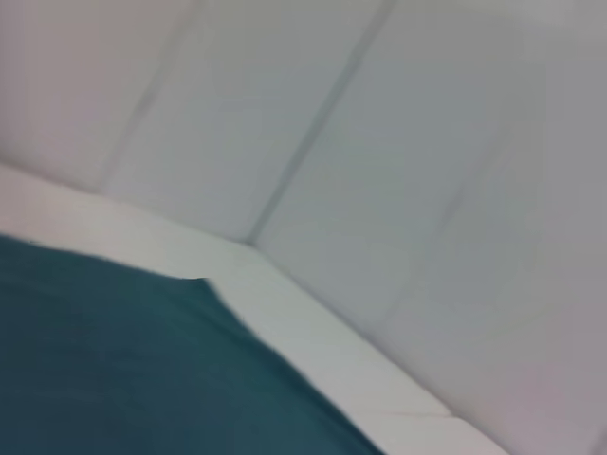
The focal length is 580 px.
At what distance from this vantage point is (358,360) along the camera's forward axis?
2.954ft

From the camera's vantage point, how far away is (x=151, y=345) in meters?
0.567

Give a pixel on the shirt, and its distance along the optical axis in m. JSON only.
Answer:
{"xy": [142, 369], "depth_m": 0.514}

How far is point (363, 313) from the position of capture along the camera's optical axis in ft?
3.519

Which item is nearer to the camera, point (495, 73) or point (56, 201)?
point (56, 201)

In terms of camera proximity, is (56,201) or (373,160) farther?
(373,160)

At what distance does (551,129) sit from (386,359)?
1.529ft

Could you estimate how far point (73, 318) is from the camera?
539mm

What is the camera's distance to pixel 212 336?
67.1 centimetres

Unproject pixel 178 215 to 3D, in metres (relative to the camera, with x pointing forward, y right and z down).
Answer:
(1.138, -0.233, -0.031)

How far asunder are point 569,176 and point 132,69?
2.338ft

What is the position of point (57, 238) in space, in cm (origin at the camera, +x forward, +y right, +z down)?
(71.5, -29.4, 0.9)

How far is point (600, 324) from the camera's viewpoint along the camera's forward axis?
82.6cm

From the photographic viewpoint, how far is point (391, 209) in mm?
1088

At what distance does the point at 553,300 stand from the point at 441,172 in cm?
29.4

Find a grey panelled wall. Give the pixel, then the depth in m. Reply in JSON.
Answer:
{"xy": [380, 142], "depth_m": 1.139}

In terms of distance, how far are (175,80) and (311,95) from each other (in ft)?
1.063

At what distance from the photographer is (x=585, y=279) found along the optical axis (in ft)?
2.794

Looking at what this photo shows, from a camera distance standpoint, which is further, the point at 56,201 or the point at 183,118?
the point at 183,118
